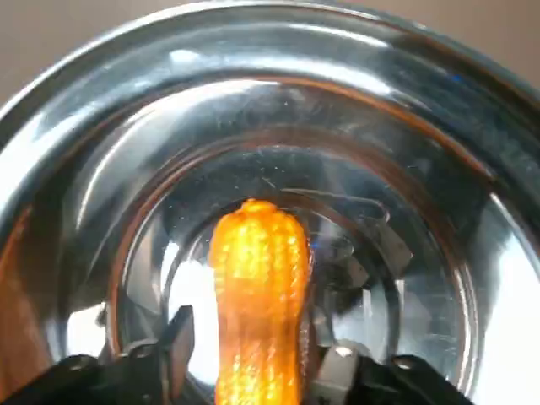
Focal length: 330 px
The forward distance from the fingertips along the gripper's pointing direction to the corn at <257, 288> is 3.9 cm.
